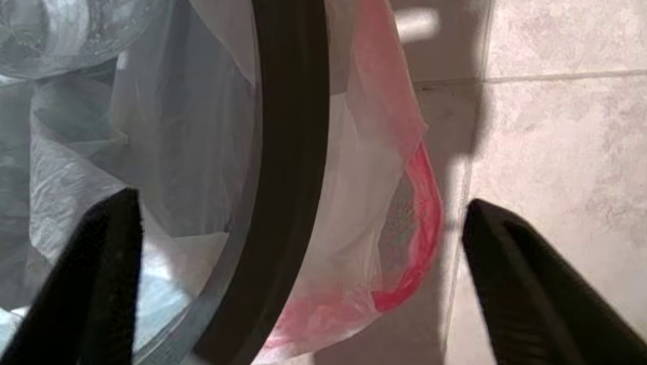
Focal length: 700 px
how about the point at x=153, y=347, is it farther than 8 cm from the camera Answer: Yes
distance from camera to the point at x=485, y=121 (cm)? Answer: About 46.1 cm.
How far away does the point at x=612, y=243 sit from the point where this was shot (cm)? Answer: Estimated at 52.3 cm.
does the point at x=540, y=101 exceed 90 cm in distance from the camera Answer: No
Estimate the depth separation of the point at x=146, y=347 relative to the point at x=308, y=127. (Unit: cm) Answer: Depth difference is 4.5 cm.
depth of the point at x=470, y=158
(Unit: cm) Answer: The depth is 47.4 cm.
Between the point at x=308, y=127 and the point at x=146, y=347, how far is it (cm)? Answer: Approximately 8.3 cm.
